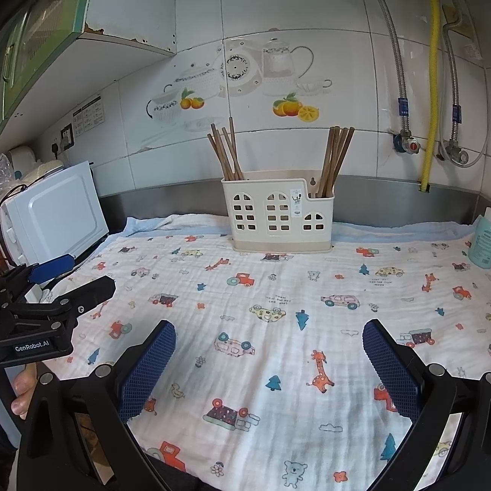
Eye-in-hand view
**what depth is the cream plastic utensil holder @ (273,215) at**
Approx. 40.1 cm.

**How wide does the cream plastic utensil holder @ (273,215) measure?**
Approx. 18.7 cm.

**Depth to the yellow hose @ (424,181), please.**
Approx. 43.1 cm.

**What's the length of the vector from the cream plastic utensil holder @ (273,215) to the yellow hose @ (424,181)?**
Approx. 37.2 cm.

